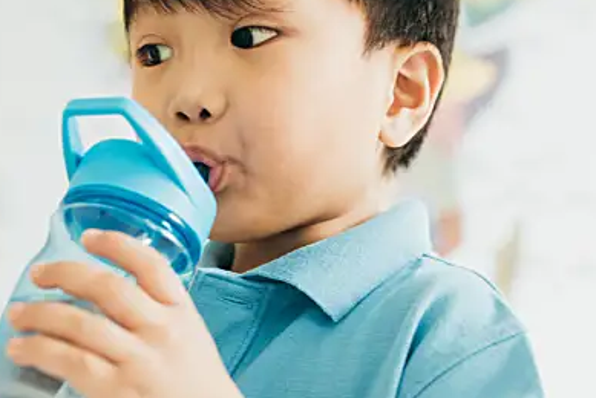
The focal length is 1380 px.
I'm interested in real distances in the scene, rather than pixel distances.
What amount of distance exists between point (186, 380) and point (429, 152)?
52.4 inches

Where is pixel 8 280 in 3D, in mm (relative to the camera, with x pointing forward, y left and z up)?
(1670, 353, -100)

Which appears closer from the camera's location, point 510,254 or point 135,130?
point 135,130

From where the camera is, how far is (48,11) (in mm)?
1702

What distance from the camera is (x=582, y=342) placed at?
184 centimetres

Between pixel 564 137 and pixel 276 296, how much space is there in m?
1.23

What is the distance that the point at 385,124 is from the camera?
2.52 ft

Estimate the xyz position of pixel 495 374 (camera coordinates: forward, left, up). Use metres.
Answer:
(0.60, -0.09, -0.08)

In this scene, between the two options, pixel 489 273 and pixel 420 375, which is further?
pixel 489 273

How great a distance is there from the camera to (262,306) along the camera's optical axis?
2.26ft

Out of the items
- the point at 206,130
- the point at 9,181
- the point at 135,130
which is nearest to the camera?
the point at 135,130

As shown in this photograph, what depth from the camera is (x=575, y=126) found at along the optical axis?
1.85 meters

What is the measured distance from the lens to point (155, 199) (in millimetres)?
518

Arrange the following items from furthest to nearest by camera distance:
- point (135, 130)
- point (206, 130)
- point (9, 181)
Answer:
point (9, 181)
point (206, 130)
point (135, 130)

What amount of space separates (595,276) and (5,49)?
32.3 inches

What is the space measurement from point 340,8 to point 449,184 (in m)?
1.11

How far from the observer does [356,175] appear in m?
0.73

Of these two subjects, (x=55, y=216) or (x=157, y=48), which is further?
(x=157, y=48)

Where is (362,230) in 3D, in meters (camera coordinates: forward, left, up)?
(0.69, -0.03, -0.02)

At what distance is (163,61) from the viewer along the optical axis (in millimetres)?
698

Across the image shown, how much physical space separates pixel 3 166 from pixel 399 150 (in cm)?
92

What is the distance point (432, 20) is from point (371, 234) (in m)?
0.17

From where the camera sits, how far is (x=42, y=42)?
5.57 feet
